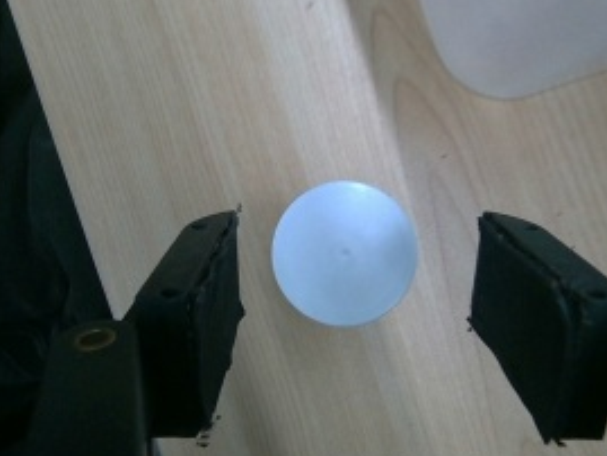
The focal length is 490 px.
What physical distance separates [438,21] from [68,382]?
0.590 feet

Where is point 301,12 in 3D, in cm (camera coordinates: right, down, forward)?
(-0.1, -8.4, 18.8)

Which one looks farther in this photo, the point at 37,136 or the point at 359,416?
the point at 37,136

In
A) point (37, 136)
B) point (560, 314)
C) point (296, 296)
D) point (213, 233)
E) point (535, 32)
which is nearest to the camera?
point (560, 314)

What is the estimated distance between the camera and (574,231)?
7.38 inches

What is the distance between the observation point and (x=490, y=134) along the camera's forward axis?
0.615ft

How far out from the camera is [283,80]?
189 millimetres

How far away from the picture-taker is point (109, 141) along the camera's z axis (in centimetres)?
19.0

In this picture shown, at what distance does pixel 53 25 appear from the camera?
19.0 cm

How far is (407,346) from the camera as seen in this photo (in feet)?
0.619

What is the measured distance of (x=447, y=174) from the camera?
18.8 cm

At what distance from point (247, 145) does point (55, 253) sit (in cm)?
15.0

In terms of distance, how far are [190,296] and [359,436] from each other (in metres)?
0.140

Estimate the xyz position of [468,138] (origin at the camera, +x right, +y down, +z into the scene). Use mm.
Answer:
(64, -35, 188)

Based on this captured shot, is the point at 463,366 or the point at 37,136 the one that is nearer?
the point at 463,366

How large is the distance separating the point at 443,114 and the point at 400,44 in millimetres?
32

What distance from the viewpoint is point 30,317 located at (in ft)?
0.931

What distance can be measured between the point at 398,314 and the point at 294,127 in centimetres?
8.2

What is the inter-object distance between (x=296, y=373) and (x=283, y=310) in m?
0.025

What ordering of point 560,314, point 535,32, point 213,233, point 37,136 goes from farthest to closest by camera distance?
point 37,136
point 535,32
point 213,233
point 560,314

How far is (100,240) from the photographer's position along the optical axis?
19.0 centimetres

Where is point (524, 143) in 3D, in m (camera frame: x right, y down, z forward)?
(0.086, -0.033, 0.187)
